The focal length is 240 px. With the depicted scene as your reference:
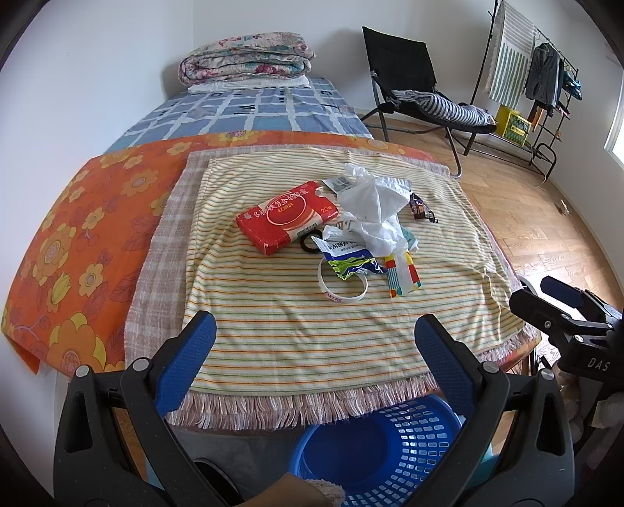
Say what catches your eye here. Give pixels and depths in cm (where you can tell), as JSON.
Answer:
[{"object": "blue-green wrapper", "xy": [350, 259], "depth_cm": 29.2}, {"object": "white plastic bag", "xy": [374, 206], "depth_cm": 28.6}, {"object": "dark wrapper", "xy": [421, 208], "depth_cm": 38.2}, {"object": "white ring", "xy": [342, 286]}, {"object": "blue basket", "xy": [382, 449]}, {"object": "striped cloth", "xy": [297, 319], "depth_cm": 26.9}]

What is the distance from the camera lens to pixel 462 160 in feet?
4.671

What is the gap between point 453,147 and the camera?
4.036 feet

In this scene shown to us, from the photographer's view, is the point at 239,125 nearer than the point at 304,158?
No

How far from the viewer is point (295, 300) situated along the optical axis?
0.285 meters

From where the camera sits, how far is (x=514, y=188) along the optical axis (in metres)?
1.320

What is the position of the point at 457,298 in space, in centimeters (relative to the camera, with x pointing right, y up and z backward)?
(21.7, -7.8, -30.8)

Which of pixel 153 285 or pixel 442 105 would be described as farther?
pixel 442 105

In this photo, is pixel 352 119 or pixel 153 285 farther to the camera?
pixel 352 119

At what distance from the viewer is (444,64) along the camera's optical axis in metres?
1.272

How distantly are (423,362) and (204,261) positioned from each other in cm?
30.8

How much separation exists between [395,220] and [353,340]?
0.205 metres

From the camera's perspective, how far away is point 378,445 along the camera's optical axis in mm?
377

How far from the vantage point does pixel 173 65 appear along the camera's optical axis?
95.2cm

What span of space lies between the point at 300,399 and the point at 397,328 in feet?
0.475

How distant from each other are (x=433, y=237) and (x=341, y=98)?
37.18 inches

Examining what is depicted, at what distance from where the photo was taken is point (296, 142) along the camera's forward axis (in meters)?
0.570

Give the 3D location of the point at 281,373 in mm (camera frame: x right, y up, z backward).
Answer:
(-33, -134, -228)
